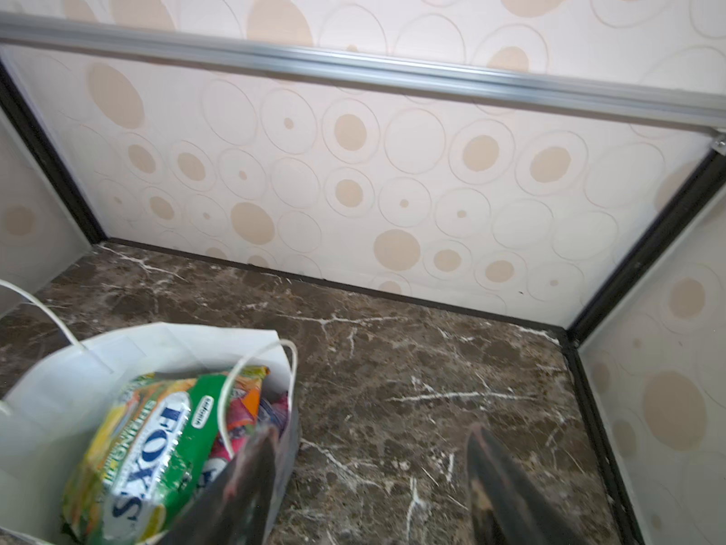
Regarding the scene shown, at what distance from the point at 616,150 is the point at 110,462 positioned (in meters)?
0.697

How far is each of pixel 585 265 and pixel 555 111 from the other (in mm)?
297

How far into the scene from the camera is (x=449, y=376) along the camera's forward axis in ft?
1.868

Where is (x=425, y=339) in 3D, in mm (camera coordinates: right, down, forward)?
(129, 128, 627)

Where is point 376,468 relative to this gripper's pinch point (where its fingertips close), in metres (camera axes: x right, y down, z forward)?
(0.020, 0.226, 0.366)

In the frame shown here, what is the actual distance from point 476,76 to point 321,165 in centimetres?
29.3

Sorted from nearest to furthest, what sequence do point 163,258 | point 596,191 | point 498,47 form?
point 498,47, point 596,191, point 163,258

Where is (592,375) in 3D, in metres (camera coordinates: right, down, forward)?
(0.481, 0.202, 0.627)

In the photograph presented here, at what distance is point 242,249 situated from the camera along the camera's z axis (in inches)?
29.79

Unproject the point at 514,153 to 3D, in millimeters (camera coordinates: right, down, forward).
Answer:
(248, -182, 490)

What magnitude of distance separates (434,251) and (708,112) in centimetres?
42.4

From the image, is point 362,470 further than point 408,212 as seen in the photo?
No

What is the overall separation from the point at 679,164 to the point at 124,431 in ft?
2.468

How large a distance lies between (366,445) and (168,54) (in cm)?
64.8

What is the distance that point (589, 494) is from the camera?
0.447m

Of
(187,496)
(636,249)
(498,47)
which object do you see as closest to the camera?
(187,496)

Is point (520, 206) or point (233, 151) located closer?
point (520, 206)

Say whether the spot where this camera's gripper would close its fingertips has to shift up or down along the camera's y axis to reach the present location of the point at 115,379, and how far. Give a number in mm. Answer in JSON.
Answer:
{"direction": "down", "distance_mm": 53}

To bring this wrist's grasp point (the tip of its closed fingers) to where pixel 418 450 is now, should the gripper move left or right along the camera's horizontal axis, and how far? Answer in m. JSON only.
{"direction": "right", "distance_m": 0.086}

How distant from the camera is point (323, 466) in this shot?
0.459 m

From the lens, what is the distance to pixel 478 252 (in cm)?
62.5

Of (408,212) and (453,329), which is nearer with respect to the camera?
(408,212)

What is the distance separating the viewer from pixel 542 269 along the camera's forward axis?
2.020 feet

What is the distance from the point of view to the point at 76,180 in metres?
0.721

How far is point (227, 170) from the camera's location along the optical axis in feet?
2.059

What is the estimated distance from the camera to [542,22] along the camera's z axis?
0.383 metres

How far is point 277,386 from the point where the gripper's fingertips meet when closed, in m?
0.281
